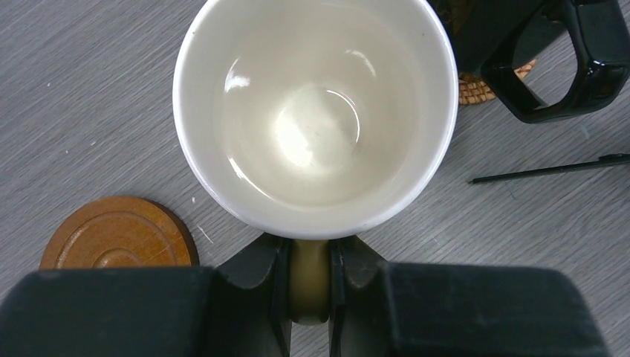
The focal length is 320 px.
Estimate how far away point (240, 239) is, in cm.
21.3
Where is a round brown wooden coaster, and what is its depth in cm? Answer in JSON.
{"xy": [121, 232], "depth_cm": 21.3}
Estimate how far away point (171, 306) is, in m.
0.032
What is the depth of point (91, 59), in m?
0.245
